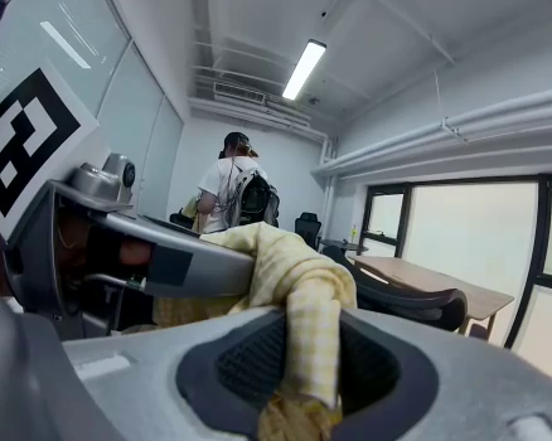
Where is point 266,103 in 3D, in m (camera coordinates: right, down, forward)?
(-0.242, -2.316, 3.452)

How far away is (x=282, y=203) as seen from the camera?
4083 mm

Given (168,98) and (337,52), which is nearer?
(337,52)

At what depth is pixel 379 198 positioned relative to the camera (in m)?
3.116

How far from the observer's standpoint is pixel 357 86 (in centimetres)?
265.1

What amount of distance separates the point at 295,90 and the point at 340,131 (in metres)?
1.895

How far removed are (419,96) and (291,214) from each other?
3181 millimetres

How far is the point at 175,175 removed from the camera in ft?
11.779

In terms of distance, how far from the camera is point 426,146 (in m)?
1.589

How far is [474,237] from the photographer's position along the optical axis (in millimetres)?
1421

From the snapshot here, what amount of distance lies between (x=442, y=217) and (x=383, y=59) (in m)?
2.352

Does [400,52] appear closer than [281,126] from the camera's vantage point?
Yes

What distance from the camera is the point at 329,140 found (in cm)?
388.3

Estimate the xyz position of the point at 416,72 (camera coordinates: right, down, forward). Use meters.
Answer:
(1.902, -2.105, 1.794)

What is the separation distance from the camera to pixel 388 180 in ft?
8.592

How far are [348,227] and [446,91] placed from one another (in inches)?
105.97

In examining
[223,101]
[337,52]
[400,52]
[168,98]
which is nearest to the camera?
[400,52]

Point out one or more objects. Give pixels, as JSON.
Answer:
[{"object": "garment", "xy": [303, 354]}]
